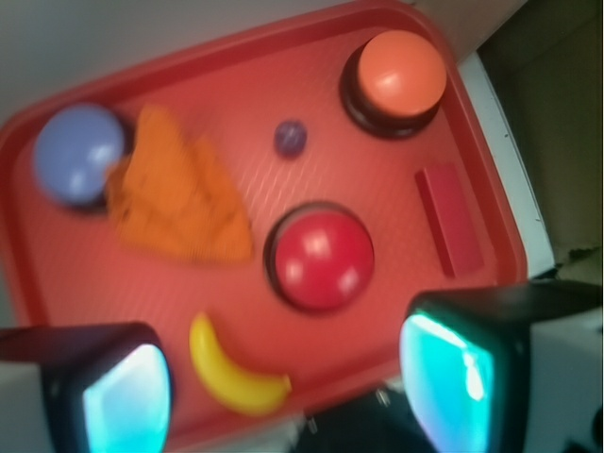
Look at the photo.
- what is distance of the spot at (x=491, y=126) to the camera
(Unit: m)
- 0.282 m
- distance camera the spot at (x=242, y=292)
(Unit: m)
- 0.251 m
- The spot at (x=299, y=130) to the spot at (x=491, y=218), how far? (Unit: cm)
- 18.1 cm
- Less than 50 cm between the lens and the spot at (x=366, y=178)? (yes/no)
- yes
